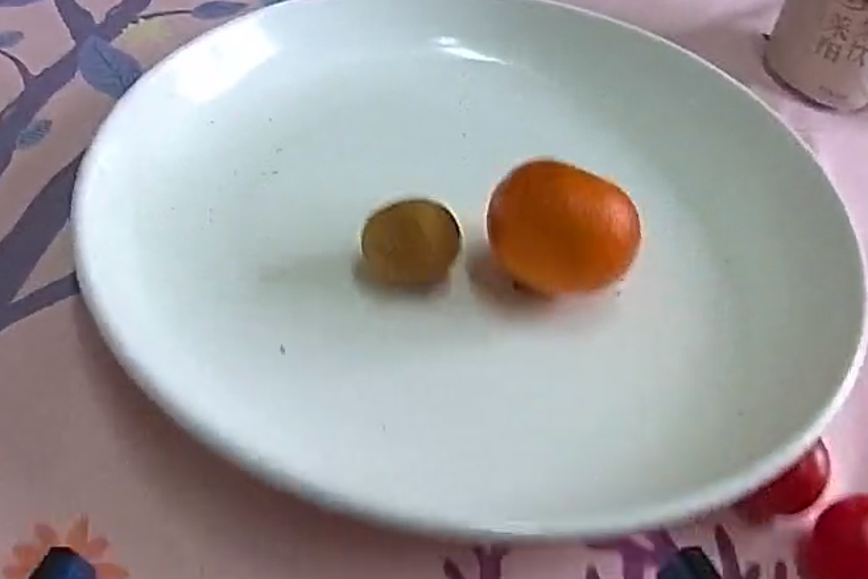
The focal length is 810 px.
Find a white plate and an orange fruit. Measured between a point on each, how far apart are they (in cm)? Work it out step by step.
White plate: at (462, 410), depth ≈ 22.3 cm
Orange fruit: at (565, 232), depth ≈ 22.6 cm
Difference in the image plane ≈ 5.8 cm
Depth difference = 22.6 − 22.3 = 0.3 cm
Distance = √(difference in the image plane² + depth difference²) = √(5.8² + 0.3²) = 5.8 cm
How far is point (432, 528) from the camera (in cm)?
16.8
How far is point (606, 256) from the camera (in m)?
0.227
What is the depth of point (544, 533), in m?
0.166
